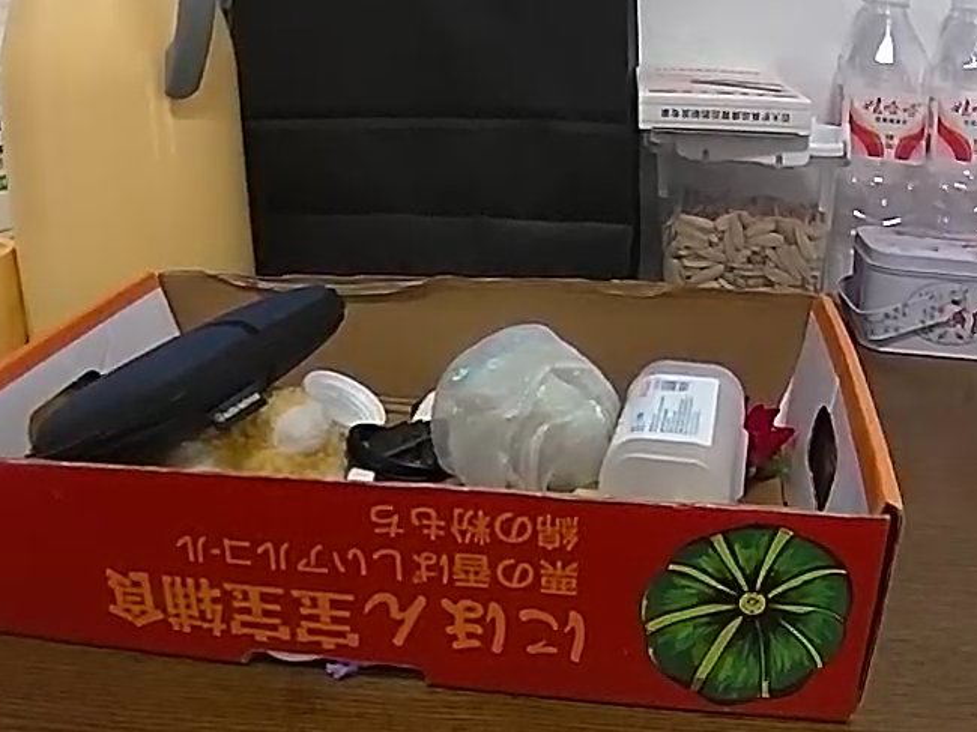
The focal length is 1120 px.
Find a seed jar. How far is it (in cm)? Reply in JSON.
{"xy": [743, 200], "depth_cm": 62.0}
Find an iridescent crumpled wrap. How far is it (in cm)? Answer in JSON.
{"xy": [525, 403], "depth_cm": 36.3}
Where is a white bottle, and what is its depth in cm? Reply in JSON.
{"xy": [675, 411], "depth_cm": 36.1}
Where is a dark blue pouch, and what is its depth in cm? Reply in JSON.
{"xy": [194, 373], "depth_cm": 36.5}
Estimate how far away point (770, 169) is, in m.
0.602
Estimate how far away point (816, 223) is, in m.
0.615
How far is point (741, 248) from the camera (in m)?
0.630
